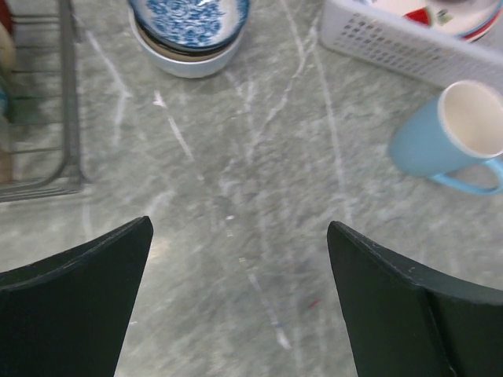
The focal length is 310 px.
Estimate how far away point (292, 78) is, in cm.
39.8
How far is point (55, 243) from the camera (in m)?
0.307
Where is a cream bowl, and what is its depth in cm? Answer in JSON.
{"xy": [187, 70], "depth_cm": 32.1}
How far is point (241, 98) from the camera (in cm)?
37.9
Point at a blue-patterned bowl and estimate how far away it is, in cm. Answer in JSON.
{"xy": [189, 25], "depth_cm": 33.8}
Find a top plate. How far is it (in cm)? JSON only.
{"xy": [454, 17], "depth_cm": 37.1}
